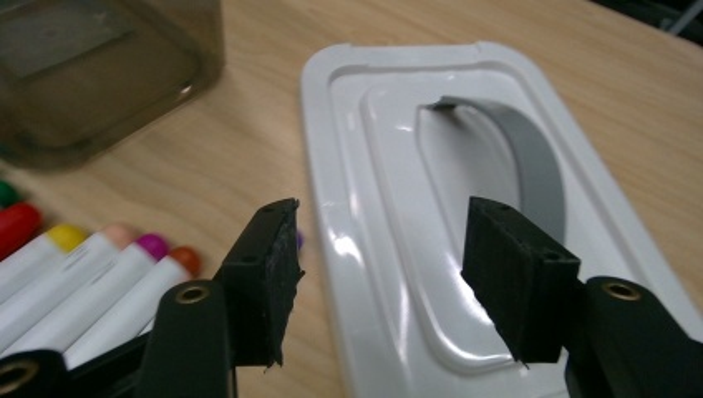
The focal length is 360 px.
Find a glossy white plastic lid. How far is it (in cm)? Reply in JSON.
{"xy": [403, 161], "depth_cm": 19.5}
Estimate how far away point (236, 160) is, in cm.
19.4
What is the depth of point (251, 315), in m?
0.071
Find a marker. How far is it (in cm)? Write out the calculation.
Pixel: (125, 319)
Edges: (120, 298), (146, 324)
Apparent size = √((146 - 120)² + (324 - 298)²) = 37 px
Real size ≈ 1.5 cm
Depth = focal length × real size / apparent size = 360 × 1.5 / 37 = 14.6 cm
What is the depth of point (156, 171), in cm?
18.4
